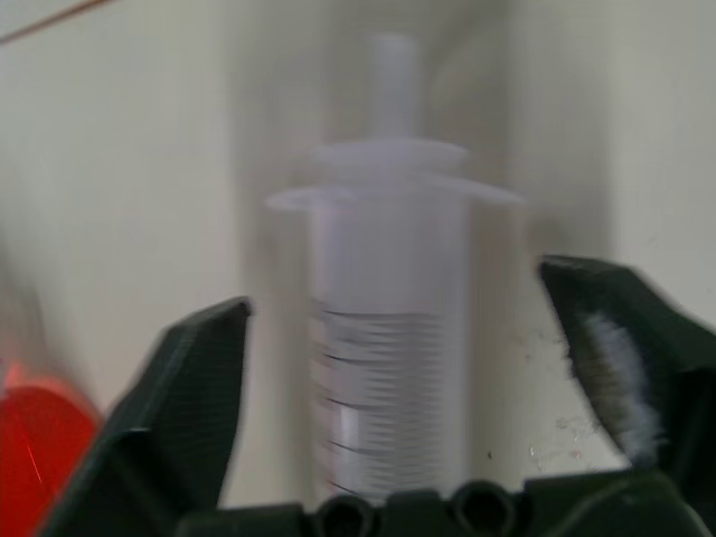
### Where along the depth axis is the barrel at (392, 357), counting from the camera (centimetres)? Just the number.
10

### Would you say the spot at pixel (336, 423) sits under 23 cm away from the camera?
yes

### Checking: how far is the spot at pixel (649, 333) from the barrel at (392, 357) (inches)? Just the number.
2

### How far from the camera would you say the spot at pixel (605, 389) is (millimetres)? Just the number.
76

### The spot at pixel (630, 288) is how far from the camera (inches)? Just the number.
3

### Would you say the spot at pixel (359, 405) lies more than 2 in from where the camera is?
yes

